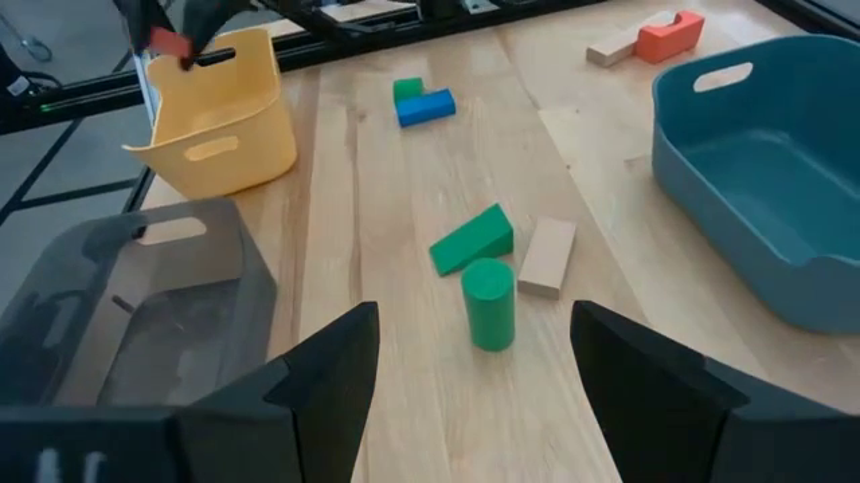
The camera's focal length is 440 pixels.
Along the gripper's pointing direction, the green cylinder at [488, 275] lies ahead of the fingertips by 12.8 cm.
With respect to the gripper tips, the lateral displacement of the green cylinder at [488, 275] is 2.1 cm to the right.
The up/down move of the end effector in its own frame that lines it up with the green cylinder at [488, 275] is 4.8 cm down.
